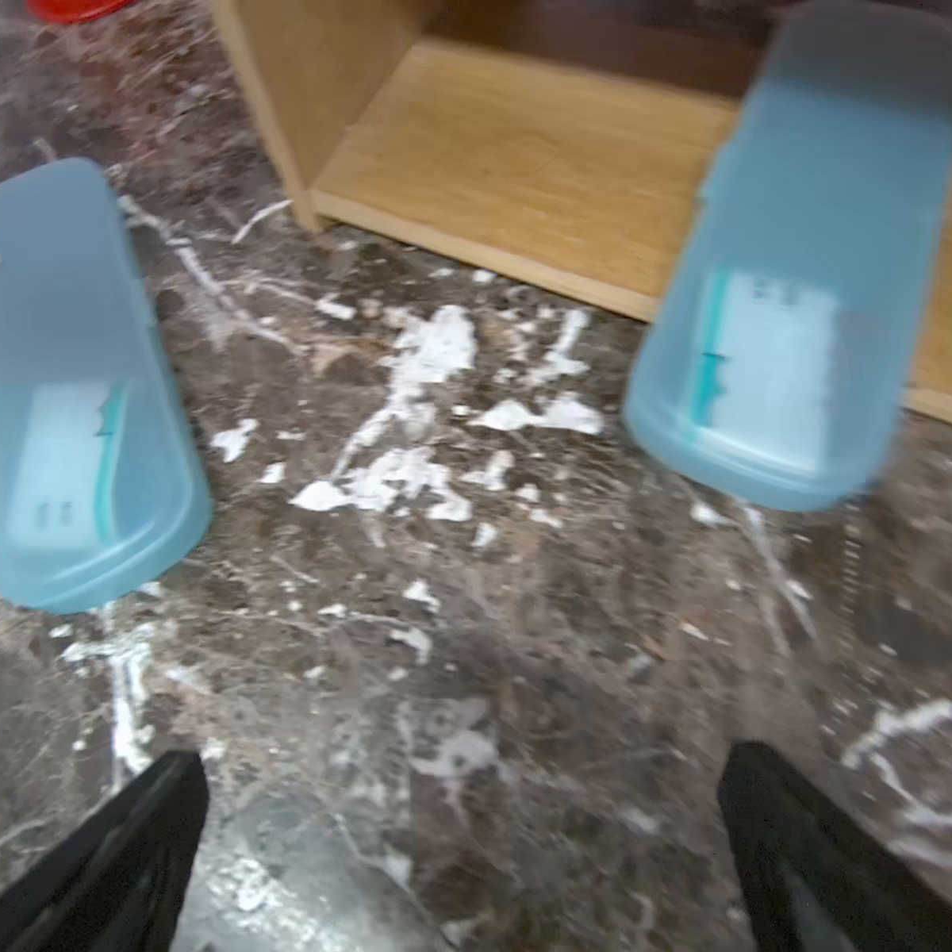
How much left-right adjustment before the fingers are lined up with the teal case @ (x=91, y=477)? Left: 13.6 centimeters.
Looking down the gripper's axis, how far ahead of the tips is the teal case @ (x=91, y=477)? 11.4 centimeters.
